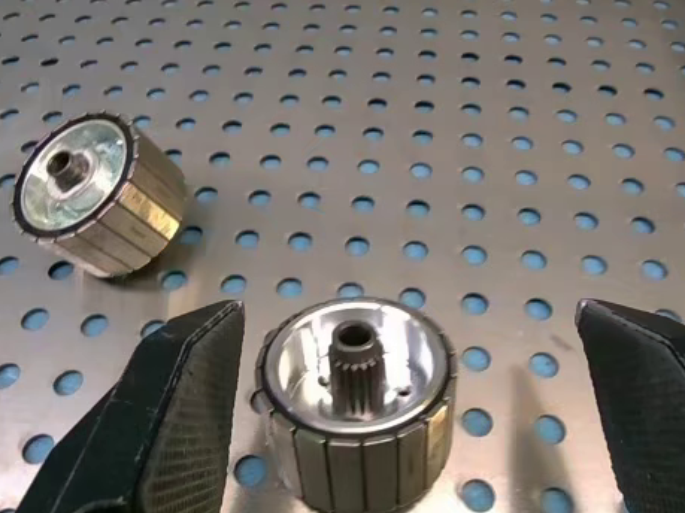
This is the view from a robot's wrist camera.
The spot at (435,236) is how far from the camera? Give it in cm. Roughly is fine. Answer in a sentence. Measured from the camera, the spot at (435,236) is 16 centimeters away.
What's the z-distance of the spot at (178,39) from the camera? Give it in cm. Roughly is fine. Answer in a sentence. Along the camera's viewing axis, the spot at (178,39) is 22 centimeters out.
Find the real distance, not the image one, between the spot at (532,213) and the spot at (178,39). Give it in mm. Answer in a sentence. From the spot at (532,213) to the spot at (178,39) it is 147 millimeters.
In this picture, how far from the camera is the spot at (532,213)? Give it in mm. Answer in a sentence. From where the picture was taken, the spot at (532,213) is about 166 millimeters away.
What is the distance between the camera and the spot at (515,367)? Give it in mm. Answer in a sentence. From the viewpoint of this photo, the spot at (515,367) is 133 millimeters away.
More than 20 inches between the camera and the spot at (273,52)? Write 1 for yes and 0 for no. 0
